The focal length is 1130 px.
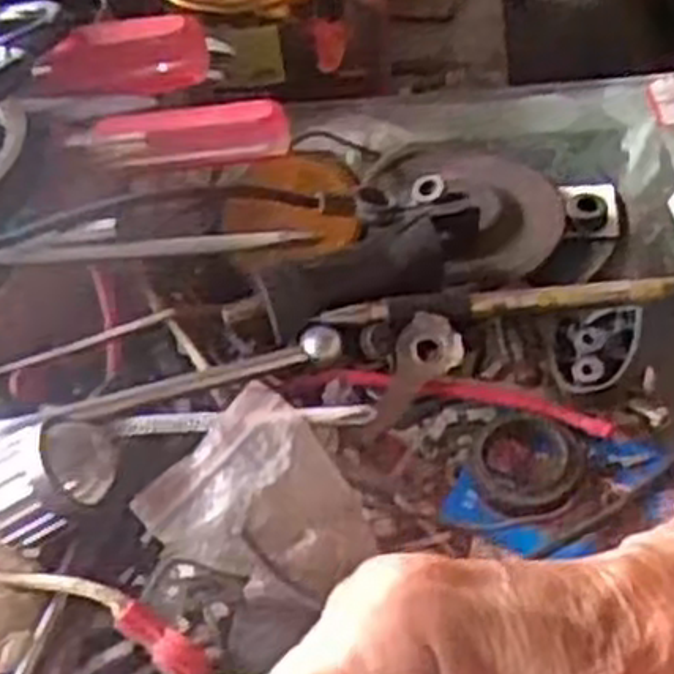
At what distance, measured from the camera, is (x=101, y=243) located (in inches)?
14.75

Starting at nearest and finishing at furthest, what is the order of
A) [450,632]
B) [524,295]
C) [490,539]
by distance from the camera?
1. [450,632]
2. [490,539]
3. [524,295]

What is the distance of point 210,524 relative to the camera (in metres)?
0.322

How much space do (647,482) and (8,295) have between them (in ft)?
0.702

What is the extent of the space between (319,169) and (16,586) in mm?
186

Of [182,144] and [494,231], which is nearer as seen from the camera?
[182,144]

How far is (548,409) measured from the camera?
37.5cm

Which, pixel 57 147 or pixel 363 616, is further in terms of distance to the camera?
pixel 57 147

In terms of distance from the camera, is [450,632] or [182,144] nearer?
[450,632]

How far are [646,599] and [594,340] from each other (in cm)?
16.4

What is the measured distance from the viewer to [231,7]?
49.7 centimetres

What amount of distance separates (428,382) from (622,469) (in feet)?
0.228

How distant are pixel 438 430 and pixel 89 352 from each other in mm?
119

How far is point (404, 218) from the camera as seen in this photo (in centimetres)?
40.1

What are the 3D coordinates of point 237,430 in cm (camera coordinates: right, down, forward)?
(-2.9, 2.7, 33.3)

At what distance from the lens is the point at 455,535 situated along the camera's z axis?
13.69 inches

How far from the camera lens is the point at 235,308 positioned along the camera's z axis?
390mm

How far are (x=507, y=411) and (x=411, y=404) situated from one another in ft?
0.106

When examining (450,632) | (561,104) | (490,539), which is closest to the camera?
(450,632)

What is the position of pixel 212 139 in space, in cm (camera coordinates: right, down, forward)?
(-4.2, -6.7, 38.4)

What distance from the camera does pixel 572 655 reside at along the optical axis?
0.694ft

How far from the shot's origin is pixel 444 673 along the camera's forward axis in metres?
0.209

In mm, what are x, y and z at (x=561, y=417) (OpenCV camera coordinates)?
(74, 27, 372)
